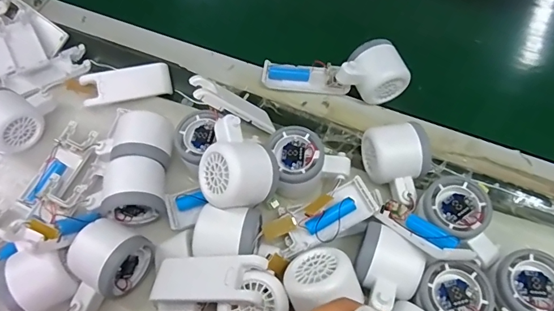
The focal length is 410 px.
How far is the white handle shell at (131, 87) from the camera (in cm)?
49.8
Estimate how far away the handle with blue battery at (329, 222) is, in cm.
39.0
